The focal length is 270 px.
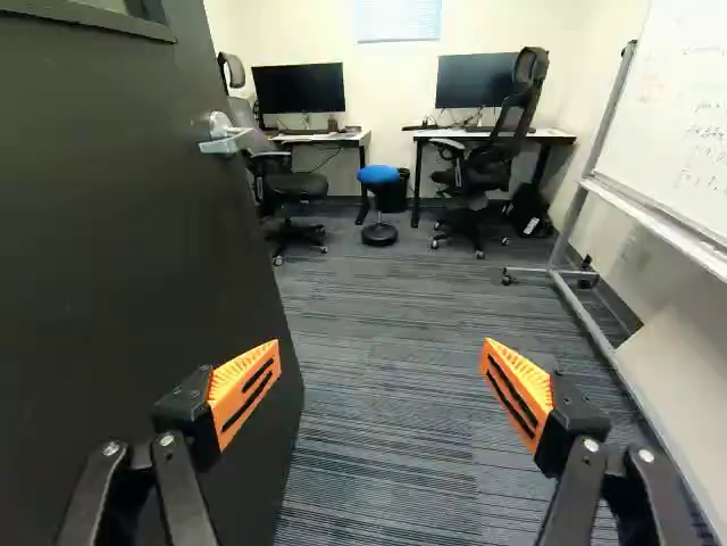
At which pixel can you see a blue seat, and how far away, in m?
(377, 175), 1.920 m

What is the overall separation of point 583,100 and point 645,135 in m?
1.327

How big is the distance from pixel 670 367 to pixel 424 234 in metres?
1.749

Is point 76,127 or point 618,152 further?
point 618,152

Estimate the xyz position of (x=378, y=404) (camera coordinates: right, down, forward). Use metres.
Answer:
(0.021, 0.497, 1.119)

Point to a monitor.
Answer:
(298,87)

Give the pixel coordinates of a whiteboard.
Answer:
(670, 126)

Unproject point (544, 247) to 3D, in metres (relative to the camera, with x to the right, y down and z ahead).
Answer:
(1.387, -0.299, 2.186)

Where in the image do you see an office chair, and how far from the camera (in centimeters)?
(298, 188), 185.9 centimeters

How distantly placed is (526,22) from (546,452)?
10.072 ft

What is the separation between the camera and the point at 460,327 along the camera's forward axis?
1468 mm

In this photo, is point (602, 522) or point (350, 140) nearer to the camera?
point (602, 522)

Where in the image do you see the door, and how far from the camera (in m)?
(126, 262), 0.324 m

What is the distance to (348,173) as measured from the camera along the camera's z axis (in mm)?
2928

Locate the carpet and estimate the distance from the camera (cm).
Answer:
(386, 445), 98.8 cm

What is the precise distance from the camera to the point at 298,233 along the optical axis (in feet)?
7.814

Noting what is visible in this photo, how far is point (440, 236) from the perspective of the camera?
2.231 meters

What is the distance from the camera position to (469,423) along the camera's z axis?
1.046 m

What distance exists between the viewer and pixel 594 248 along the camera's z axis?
1737 mm

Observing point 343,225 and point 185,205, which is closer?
point 185,205

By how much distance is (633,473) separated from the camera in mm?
93

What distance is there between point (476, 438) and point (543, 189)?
240.3cm

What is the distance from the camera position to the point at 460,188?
1.886m
